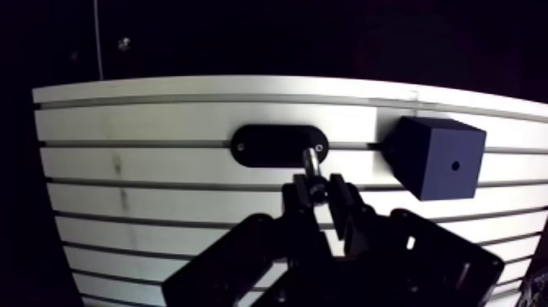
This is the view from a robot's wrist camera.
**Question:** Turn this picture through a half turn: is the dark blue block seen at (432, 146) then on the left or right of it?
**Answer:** Left

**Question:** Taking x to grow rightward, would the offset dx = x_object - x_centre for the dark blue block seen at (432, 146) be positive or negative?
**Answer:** Positive

